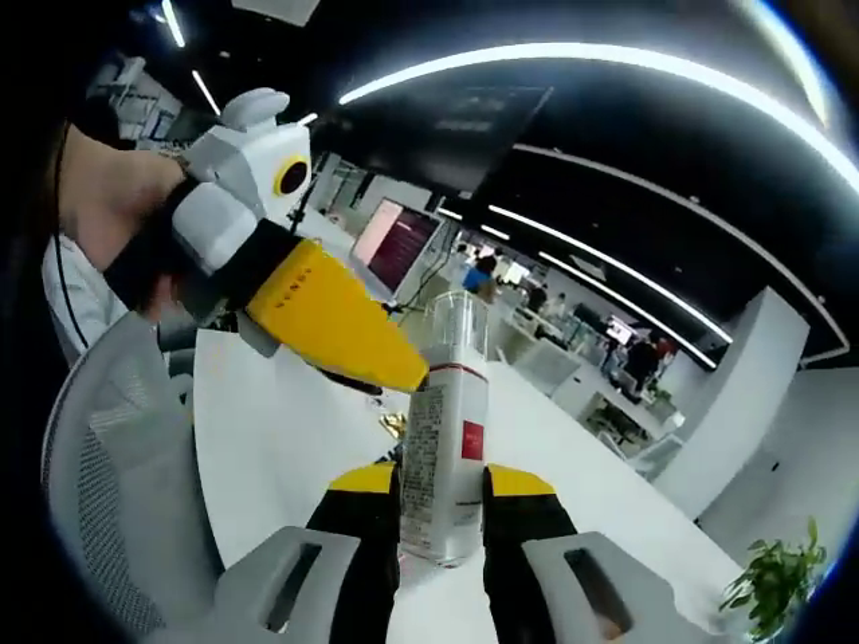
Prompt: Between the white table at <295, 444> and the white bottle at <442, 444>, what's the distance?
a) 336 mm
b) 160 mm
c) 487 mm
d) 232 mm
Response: a) 336 mm

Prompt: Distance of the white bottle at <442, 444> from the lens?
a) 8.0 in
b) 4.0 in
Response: b) 4.0 in

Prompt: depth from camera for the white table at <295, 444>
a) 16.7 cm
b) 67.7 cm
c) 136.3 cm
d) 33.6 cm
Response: d) 33.6 cm

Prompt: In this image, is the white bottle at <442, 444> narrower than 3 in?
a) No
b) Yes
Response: b) Yes

